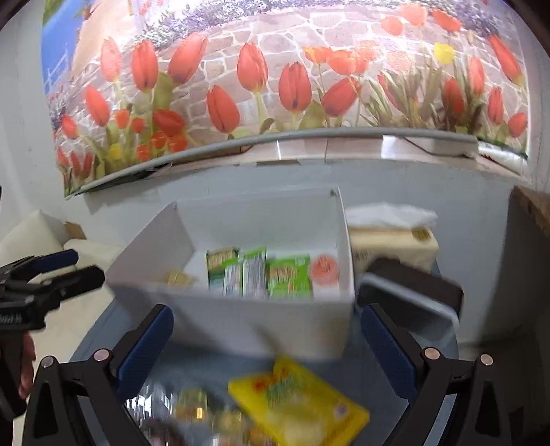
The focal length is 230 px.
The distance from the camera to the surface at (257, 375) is 19.6 cm.
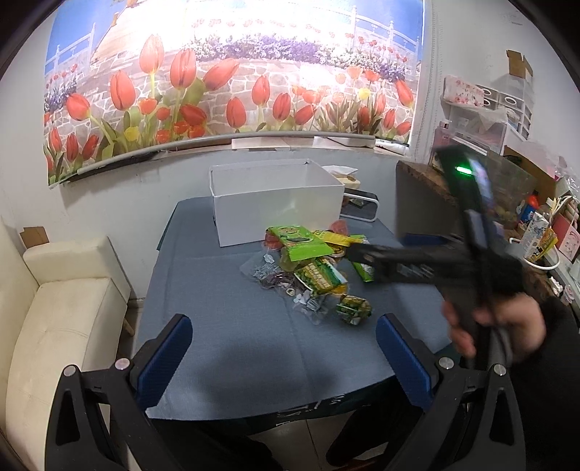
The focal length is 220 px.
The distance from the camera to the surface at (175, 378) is 24.6 cm.
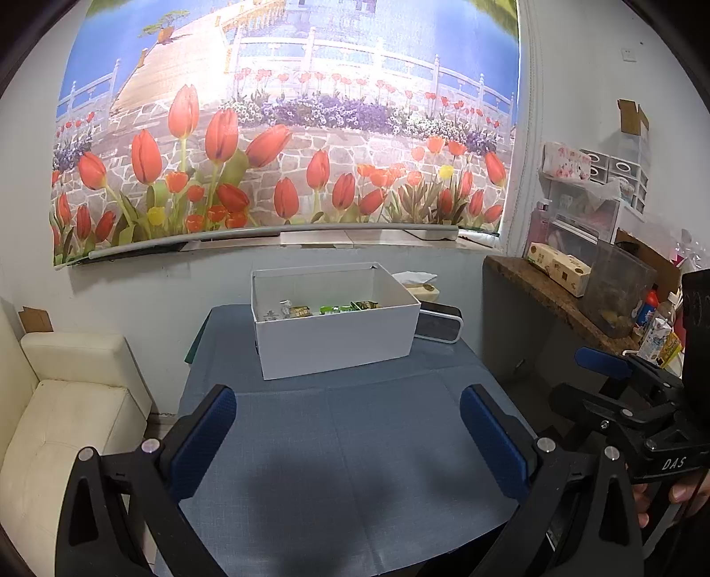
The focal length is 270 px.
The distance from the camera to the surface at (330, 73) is 46.1 cm.
